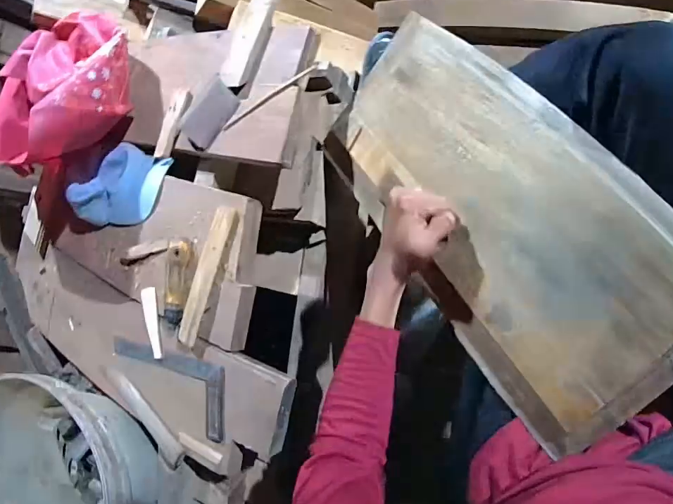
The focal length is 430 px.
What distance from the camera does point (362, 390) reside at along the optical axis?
19.06 inches

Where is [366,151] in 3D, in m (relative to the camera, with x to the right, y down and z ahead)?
(0.043, -0.149, 0.623)

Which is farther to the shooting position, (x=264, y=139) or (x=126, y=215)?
(x=126, y=215)

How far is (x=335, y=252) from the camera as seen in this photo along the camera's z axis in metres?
0.80

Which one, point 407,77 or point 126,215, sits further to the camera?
point 126,215

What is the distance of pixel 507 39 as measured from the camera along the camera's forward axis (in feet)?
3.74

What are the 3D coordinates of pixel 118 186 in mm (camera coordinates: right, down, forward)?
(-392, -104, 696)

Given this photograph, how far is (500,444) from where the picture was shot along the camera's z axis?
43.8cm

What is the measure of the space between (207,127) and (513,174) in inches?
18.05

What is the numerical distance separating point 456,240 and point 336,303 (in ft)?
1.20

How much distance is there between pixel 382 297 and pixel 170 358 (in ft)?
1.16

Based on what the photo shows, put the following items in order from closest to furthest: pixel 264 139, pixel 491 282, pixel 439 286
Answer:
pixel 491 282 → pixel 439 286 → pixel 264 139

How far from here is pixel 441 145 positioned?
1.675 feet

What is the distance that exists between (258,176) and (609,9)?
3.696 feet

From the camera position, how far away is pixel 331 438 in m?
0.47

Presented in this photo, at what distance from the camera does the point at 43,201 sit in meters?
0.87

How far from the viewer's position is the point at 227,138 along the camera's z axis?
0.62m

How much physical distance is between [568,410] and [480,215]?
24.2cm

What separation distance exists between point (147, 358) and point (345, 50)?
0.81 meters

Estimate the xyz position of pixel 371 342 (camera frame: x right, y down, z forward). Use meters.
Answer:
(0.039, 0.106, 0.493)

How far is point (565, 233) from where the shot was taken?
1.267ft

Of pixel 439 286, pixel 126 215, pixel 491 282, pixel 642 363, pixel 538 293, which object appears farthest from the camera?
pixel 126 215
